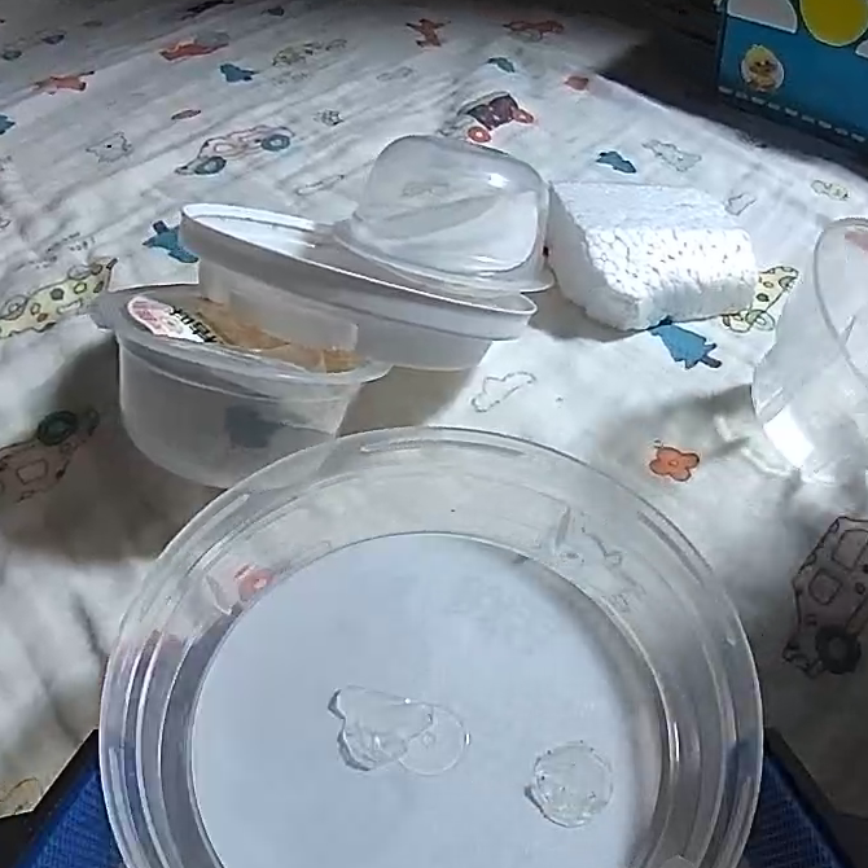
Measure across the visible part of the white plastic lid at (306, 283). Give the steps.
Real size ≈ 7.2 cm
Endpoints: (184, 242), (488, 344)
Size in pixels = sqrt((488 - 184)^2 + (344 - 242)^2) = 321 px
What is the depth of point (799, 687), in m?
0.161
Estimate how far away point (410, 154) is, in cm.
21.8
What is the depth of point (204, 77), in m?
0.360
